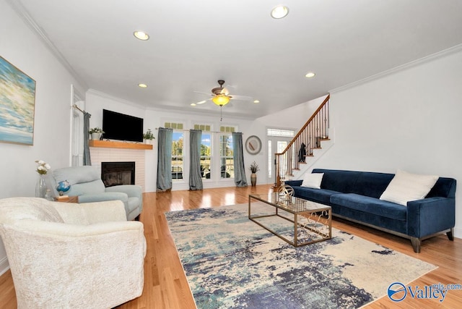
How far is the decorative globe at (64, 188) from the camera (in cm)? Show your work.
Endpoints: (63, 180), (63, 195)
Actual size ~ 17.9 cm
Apparent size = 195 - 180 = 15 px
Focal length ~ 200 px
Distance from the camera = focal length * actual size / apparent size = 200 * 17.9 / 15 = 238.7 cm
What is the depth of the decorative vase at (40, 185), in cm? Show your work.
Endpoints: (43, 173), (40, 197)
Actual size ~ 25.9 cm
Apparent size = sqrt((43 - 40)**2 + (197 - 173)**2) = 24 px
Distance from the camera = focal length * actual size / apparent size = 200 * 25.9 / 24 = 215.8 cm
